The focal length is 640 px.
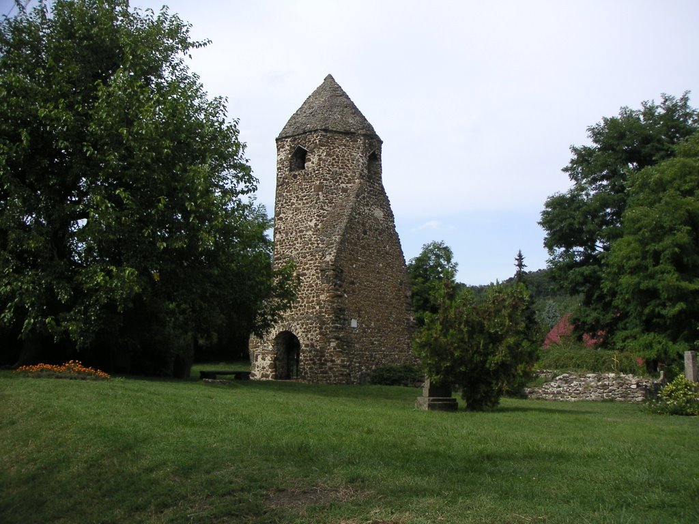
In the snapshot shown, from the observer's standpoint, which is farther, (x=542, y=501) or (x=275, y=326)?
(x=275, y=326)

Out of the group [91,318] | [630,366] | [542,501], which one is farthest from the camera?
[630,366]

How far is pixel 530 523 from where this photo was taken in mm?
5176

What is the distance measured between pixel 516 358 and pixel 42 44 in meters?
15.0

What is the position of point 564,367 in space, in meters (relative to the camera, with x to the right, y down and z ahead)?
(7.94, 3.90, 23.77)

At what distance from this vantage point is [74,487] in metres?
7.36

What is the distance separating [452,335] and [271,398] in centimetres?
399

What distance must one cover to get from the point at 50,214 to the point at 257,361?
11060 mm

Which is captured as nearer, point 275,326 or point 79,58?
point 79,58

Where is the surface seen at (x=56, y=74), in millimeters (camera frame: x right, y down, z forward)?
(-7574, -4858, 16609)

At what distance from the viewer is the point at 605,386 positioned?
21562mm

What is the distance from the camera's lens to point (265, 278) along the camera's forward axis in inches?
787

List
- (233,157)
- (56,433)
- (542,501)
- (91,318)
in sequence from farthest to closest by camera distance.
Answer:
(233,157) > (91,318) > (56,433) > (542,501)

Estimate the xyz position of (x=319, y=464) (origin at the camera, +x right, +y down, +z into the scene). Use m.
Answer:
(-0.32, 2.21, 7.01)

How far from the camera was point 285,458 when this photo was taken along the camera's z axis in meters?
7.28

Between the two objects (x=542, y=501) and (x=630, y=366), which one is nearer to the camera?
(x=542, y=501)

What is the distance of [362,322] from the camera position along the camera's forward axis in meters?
24.4

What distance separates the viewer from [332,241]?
24078 mm

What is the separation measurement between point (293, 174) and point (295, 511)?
20.7 meters

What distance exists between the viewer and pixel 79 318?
1557 centimetres

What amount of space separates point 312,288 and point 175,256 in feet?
24.1

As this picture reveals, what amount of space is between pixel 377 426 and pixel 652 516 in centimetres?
475

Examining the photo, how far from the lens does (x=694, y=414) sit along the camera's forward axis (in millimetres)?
14836
